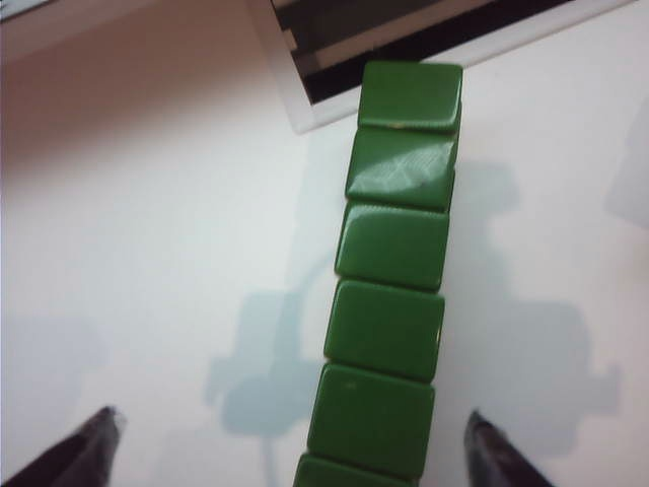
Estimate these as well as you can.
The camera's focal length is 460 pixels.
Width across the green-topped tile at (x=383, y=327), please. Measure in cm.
Maybe 4.2 cm.
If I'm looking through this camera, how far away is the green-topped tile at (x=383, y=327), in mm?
It's roughly 178 mm from the lens.
